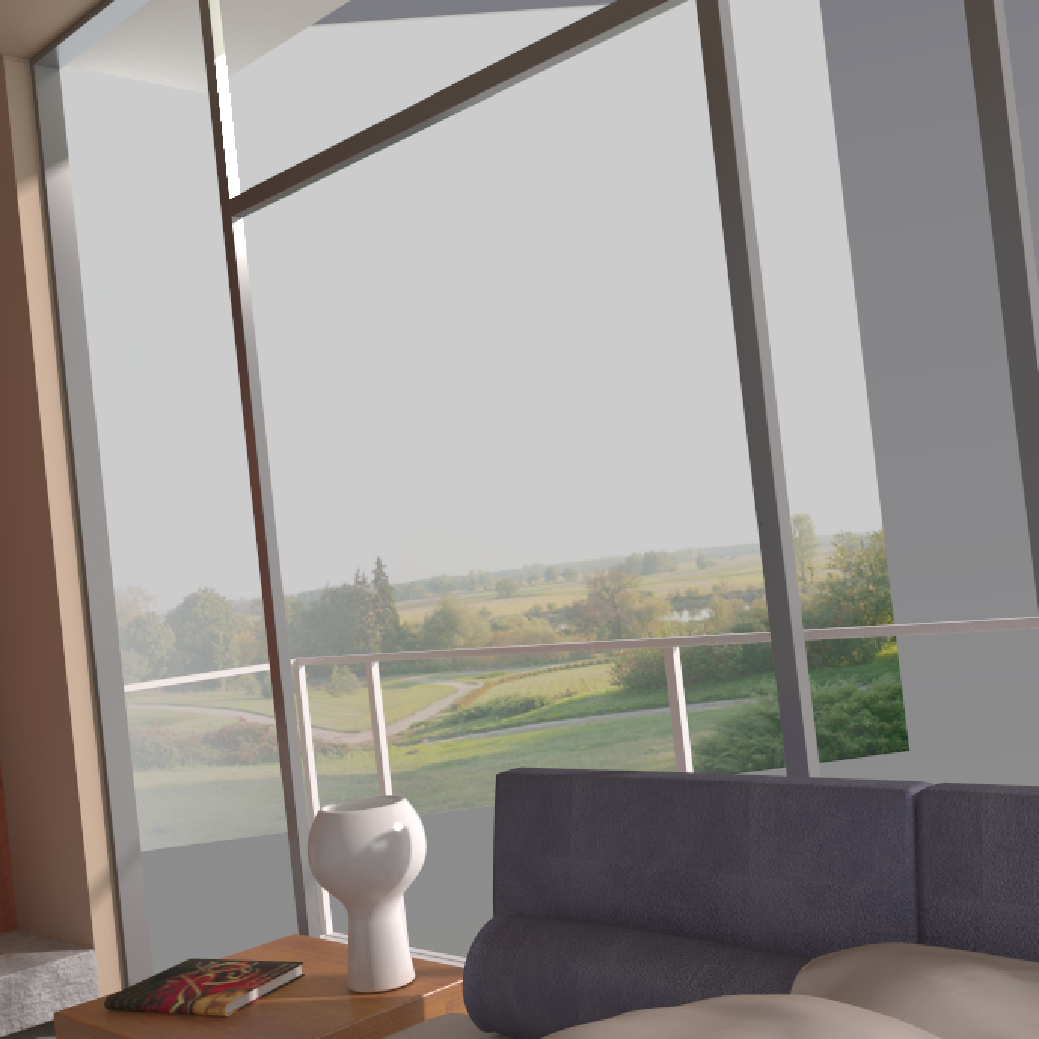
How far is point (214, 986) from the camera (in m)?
2.58
